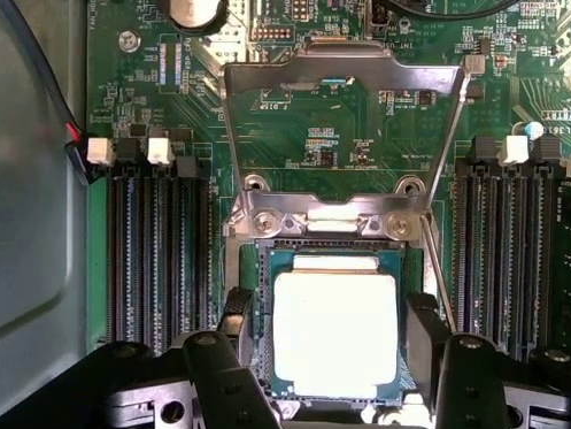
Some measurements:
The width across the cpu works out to 4.3 cm.
